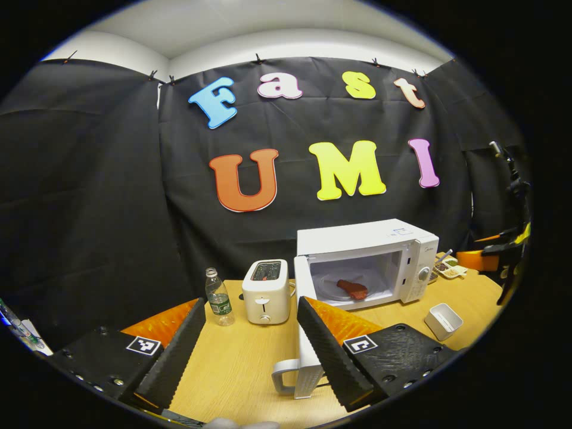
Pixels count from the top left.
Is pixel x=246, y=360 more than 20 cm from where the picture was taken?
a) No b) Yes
b)
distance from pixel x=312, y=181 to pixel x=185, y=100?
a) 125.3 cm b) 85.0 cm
b)
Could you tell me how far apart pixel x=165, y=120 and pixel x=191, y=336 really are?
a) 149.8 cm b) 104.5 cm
b)
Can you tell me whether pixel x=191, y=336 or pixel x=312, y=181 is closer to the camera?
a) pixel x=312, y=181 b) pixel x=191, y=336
b)
